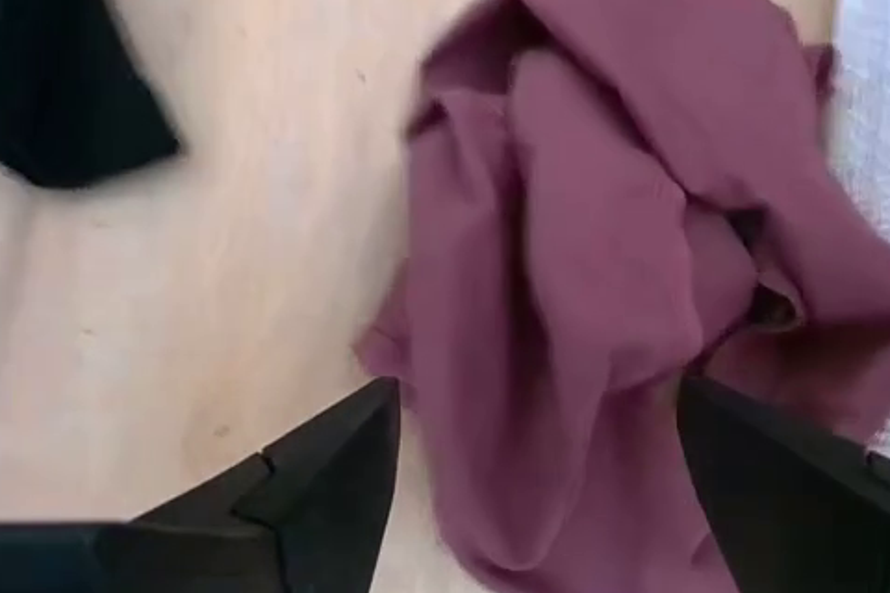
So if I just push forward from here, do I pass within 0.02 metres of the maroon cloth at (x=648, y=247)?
no
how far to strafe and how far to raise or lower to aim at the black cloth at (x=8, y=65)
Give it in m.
Before approaching the black cloth at (x=8, y=65), the arm must first move 0.116 metres left and 0.058 metres up.
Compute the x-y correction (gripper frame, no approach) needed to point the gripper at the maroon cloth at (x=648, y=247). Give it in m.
Aligning the claw with the maroon cloth at (x=648, y=247) in the gripper's own frame takes 0.025 metres right and 0.021 metres up.
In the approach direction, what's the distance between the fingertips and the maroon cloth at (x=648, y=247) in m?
To be level with the maroon cloth at (x=648, y=247), the gripper must still advance 0.028 metres.
